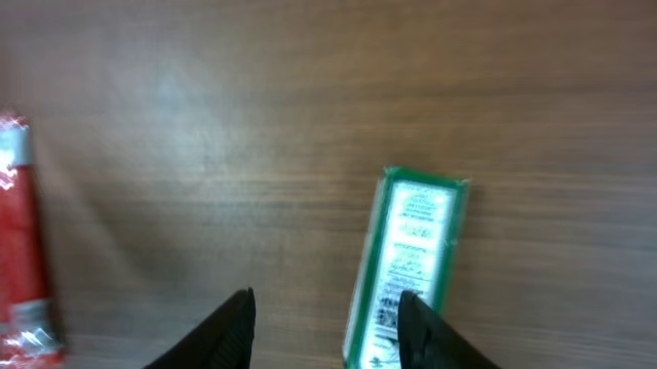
[INFO] distance from camera to the red packet near (x=33, y=346): 0.194 m
[INFO] alignment offset from the gripper axis to the red packet near (x=33, y=346): left by 0.172 m and down by 0.097 m
[INFO] the green-and-white cardboard box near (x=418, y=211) offset from gripper (L/R): right by 0.038 m
